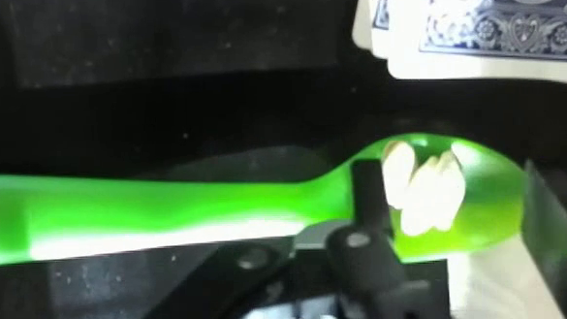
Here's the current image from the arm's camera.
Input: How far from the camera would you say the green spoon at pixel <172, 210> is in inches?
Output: ~6.6 inches
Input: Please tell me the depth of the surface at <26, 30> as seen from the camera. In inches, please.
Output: ~6.1 inches
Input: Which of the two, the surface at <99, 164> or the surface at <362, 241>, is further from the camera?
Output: The surface at <99, 164>
